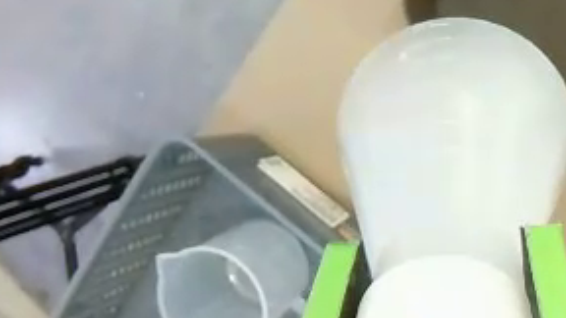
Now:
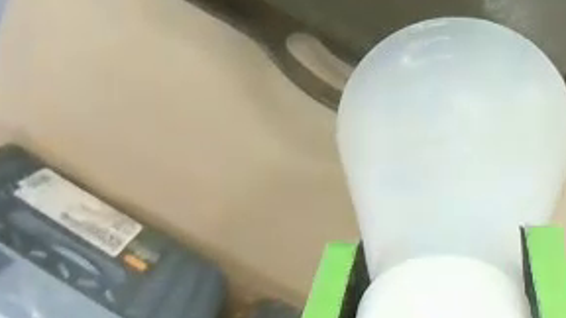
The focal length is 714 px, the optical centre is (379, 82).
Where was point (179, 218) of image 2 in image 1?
hidden
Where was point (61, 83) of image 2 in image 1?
[304, 91]
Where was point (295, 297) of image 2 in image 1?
hidden
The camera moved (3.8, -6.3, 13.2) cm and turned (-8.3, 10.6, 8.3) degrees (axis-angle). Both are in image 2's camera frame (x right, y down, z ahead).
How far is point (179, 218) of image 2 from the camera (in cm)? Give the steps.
Same point in image 1: hidden, so can't triangulate
Depth by eye: about 48.6 cm
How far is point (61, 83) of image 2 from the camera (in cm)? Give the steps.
Same point in image 1: (304, 91)
Lens distortion: too large to triangulate
Depth by eye: about 46.8 cm
